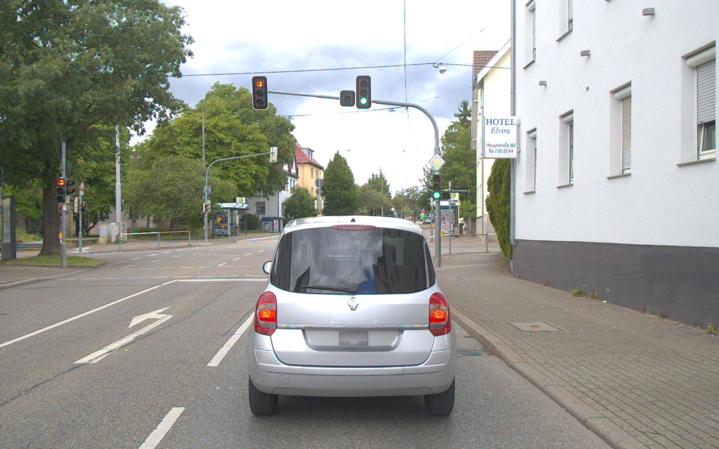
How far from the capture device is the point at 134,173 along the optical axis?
57.7 metres

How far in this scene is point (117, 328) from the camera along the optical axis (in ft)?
31.5

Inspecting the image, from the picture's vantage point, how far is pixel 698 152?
8.89 metres

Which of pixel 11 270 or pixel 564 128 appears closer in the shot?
pixel 564 128

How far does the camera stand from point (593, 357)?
7043 mm

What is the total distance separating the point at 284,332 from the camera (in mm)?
4765

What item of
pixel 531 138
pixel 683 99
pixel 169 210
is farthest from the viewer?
pixel 169 210

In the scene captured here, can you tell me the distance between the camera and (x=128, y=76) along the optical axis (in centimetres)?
2511

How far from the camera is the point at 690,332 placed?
8118 mm

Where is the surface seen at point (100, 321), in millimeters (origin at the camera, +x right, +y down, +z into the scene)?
(-4156, 1488, 10309)

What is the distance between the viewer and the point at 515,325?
9.13m

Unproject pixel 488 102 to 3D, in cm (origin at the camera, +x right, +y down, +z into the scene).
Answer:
(807, -726, 4005)

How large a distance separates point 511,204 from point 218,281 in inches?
313

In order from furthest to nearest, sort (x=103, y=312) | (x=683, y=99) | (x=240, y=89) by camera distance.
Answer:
(x=240, y=89), (x=103, y=312), (x=683, y=99)

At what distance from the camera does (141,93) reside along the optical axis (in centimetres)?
2671

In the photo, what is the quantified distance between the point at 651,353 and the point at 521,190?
9.29m

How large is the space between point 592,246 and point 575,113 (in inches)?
105

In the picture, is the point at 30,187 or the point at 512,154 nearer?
the point at 512,154

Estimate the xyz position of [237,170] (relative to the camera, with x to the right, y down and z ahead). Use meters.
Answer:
(-11.80, -5.01, 61.98)

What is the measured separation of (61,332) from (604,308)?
8331 mm

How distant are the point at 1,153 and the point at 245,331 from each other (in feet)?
73.8

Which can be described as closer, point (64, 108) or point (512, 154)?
point (512, 154)

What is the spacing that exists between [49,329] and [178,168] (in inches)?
1679
